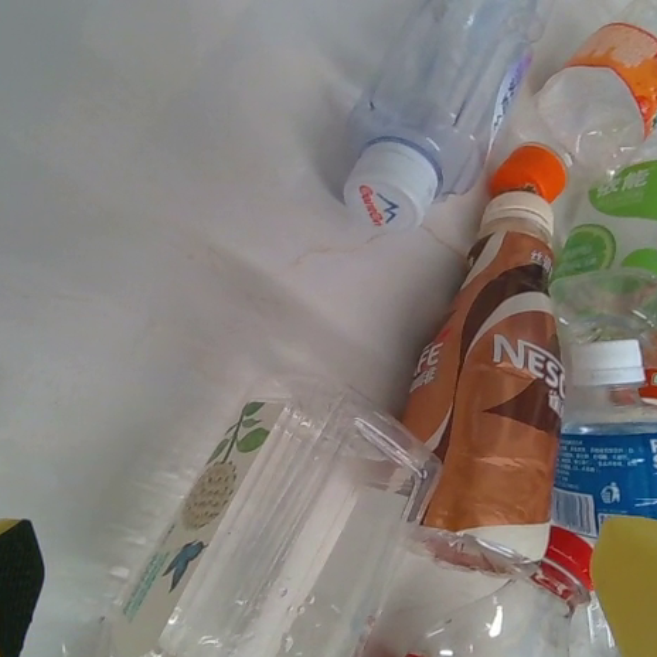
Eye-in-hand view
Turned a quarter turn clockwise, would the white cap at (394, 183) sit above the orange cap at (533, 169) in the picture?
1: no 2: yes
2
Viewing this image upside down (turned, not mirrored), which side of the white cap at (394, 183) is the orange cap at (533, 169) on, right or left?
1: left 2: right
1
